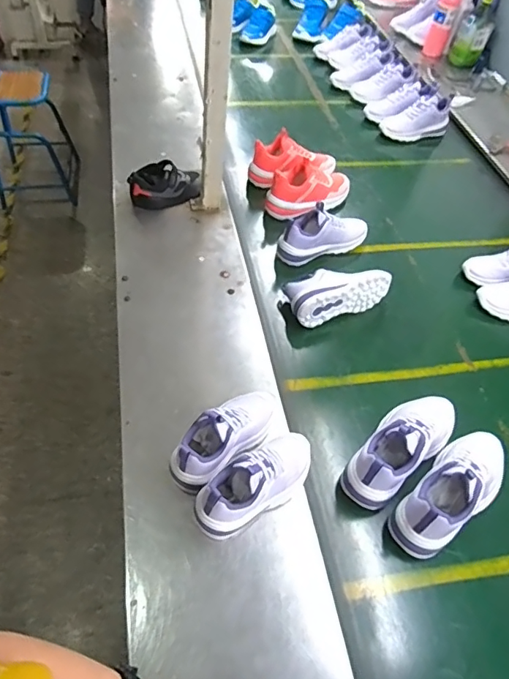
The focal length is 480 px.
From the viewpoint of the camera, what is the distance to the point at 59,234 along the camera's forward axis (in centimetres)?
216.4

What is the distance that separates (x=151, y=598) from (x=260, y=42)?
1988mm

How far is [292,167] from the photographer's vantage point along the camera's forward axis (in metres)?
1.224

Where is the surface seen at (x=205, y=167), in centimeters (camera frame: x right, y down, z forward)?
(-10.8, -37.5, 106.8)

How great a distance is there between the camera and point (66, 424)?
165.2 centimetres

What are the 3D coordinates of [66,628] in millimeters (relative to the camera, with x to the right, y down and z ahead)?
(-499, 768, 1215)

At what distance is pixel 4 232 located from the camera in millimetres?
2157

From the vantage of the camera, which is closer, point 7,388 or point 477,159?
point 477,159

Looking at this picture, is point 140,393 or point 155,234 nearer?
point 140,393

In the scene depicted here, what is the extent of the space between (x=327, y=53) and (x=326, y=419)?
5.129 ft

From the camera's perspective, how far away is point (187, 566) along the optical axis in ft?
2.106

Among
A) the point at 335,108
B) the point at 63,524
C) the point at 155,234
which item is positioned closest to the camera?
the point at 155,234

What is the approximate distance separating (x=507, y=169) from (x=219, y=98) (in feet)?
3.070

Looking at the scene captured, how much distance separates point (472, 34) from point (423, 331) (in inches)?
54.46

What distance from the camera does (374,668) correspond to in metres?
0.597

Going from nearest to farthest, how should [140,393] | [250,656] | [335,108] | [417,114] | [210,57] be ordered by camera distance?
1. [250,656]
2. [140,393]
3. [210,57]
4. [417,114]
5. [335,108]

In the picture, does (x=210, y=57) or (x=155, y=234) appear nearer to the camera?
(x=210, y=57)

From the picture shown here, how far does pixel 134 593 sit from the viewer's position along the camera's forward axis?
610 millimetres

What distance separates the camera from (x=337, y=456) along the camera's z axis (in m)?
0.808

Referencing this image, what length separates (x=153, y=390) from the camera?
0.825 m

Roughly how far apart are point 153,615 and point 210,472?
19.6cm

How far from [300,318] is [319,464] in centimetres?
29.7

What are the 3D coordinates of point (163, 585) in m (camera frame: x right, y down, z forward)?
(-0.123, 0.331, 0.623)
